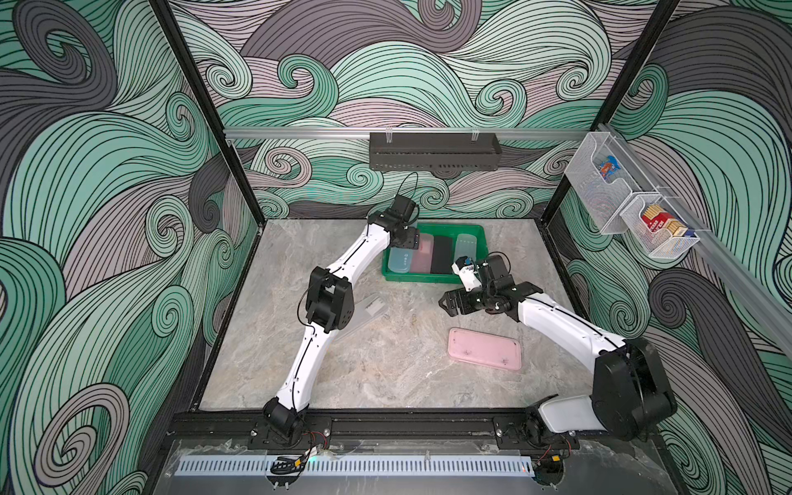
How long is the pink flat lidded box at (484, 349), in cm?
21.4
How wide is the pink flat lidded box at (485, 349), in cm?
9.4
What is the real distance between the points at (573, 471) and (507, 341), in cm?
31.7
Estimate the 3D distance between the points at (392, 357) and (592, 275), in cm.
71.7
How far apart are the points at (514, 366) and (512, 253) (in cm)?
44.8
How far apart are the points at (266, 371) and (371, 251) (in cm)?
48.6
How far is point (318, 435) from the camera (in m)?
0.738
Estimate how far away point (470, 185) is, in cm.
116.3
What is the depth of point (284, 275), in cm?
106.0
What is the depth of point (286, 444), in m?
0.679
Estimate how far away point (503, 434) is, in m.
0.744
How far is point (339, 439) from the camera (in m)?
0.745
